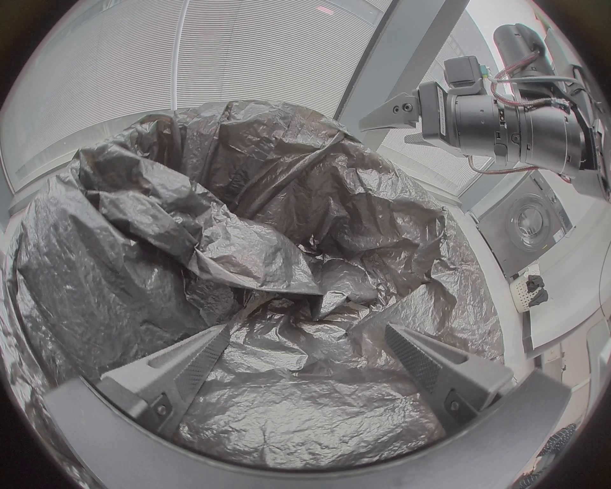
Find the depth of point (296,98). I'd estimate 0.365 m.
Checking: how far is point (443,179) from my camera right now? Approximately 0.901 m.
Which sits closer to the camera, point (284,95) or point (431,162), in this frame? I'd say point (284,95).
